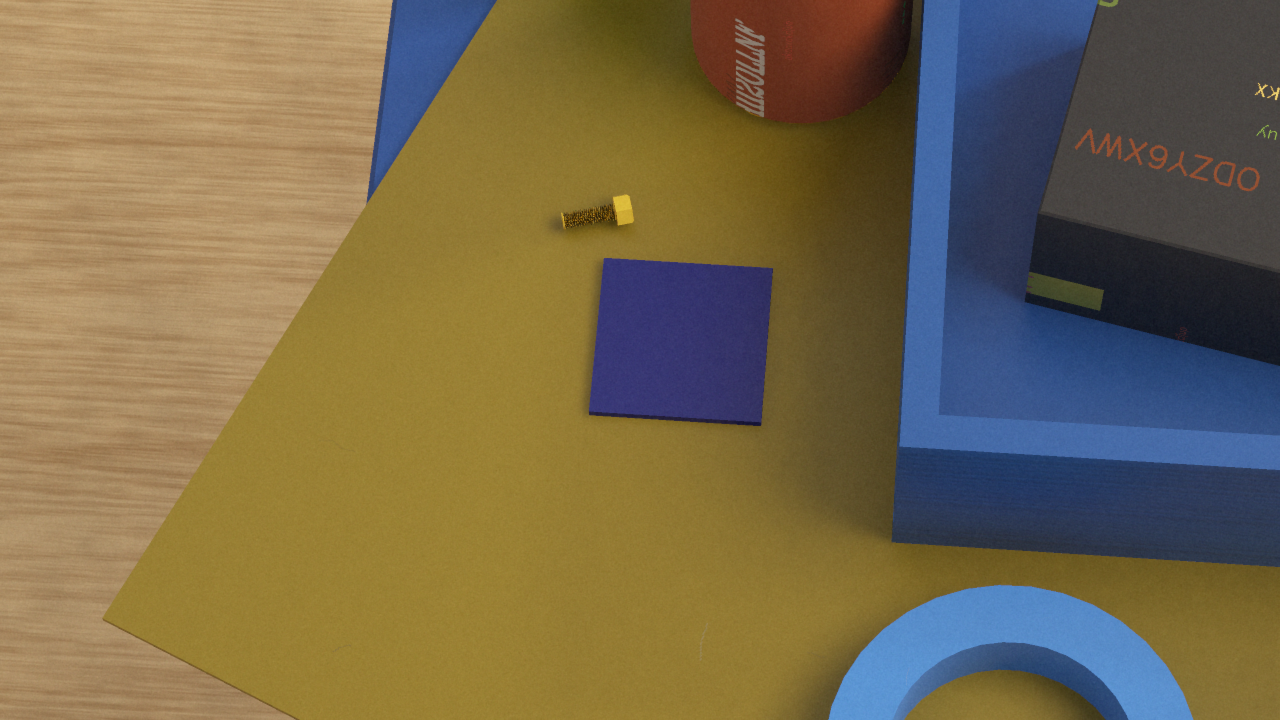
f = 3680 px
Q1. what depth is the tile at pixel 681,342 at
A1. roughly 1196 mm

Q2. What's the depth to the bolt at pixel 607,211?
A2. roughly 1214 mm

Q3. Please determine how far apart the tile at pixel 681,342 and the bolt at pixel 607,211 are.
A3. roughly 53 mm

Q4. I want to know how far pixel 861,281 is from the camera.
A4. roughly 1207 mm

Q5. Could you work out the distance between pixel 1236,138 and pixel 312,482?
A5. roughly 313 mm

